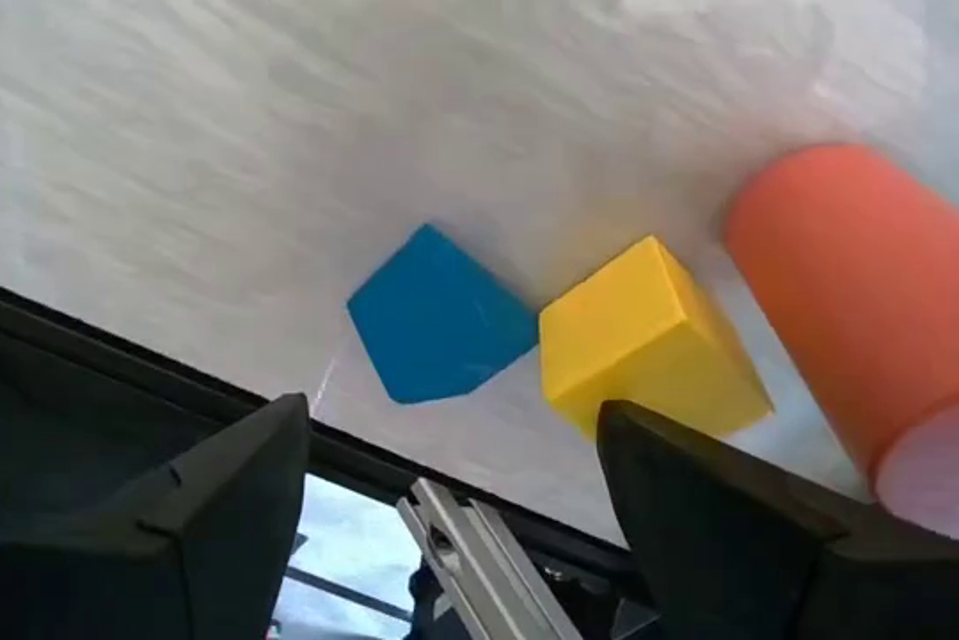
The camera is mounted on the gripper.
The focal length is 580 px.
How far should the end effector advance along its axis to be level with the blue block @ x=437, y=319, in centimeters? 1.6 centimeters
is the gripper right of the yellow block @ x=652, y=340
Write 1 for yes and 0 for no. 0
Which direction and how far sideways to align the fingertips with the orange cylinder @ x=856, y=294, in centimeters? Right 5.1 centimeters
